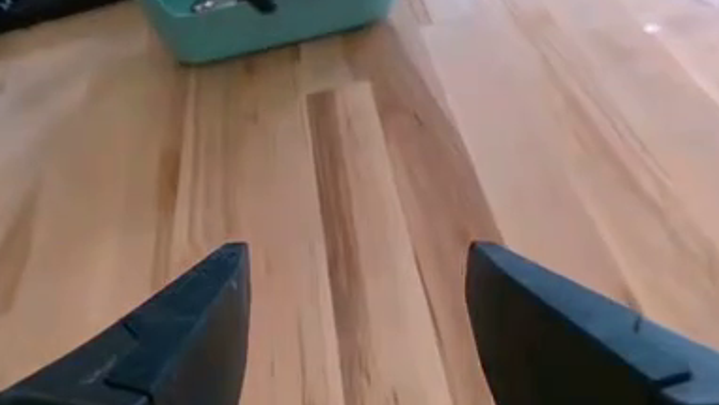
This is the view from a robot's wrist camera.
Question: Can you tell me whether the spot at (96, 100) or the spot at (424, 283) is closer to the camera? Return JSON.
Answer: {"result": "spot at (424, 283)"}

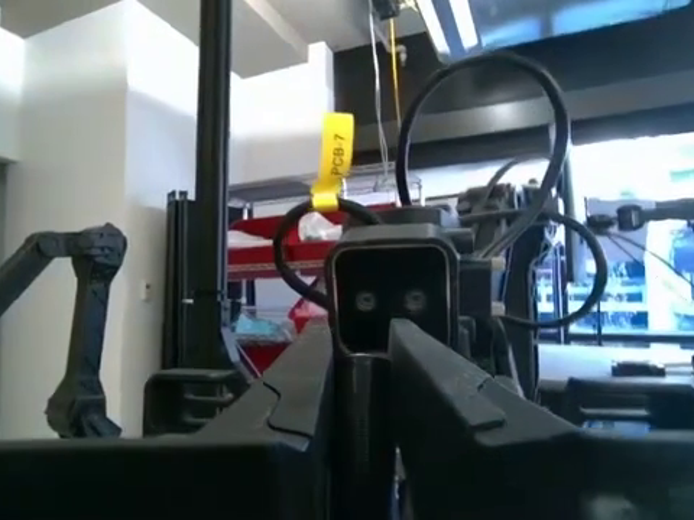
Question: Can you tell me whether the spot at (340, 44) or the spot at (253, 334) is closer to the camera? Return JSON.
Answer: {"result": "spot at (253, 334)"}

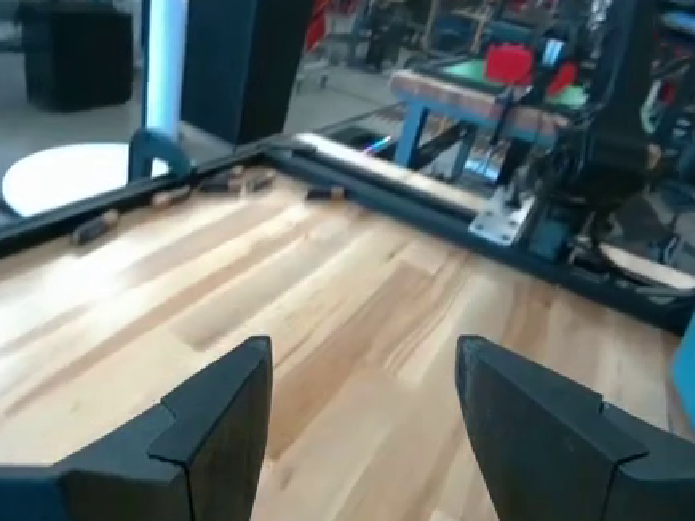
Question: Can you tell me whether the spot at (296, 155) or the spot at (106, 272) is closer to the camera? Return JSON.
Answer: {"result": "spot at (106, 272)"}

